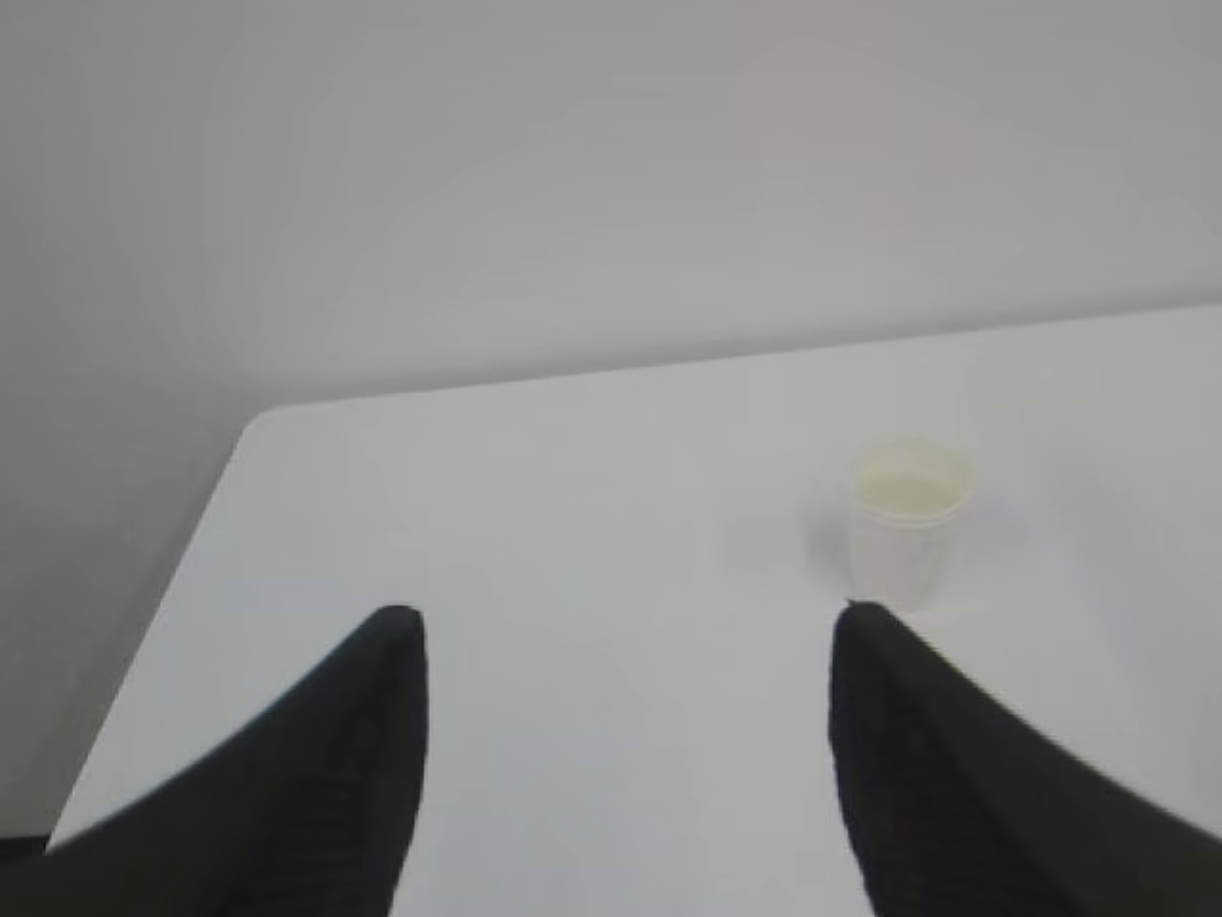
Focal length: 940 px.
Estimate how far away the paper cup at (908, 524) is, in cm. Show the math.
Real size ≈ 5.6 cm
Edge pixels: (853, 508), (956, 539)
Apparent size = √((956 - 853)² + (539 - 508)²) = 108 px
Distance from the camera = focal length × real size / apparent size = 940 × 5.6 / 108 = 48.7 cm
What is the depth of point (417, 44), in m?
0.619
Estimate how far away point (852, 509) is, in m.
0.531
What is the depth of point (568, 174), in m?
0.686
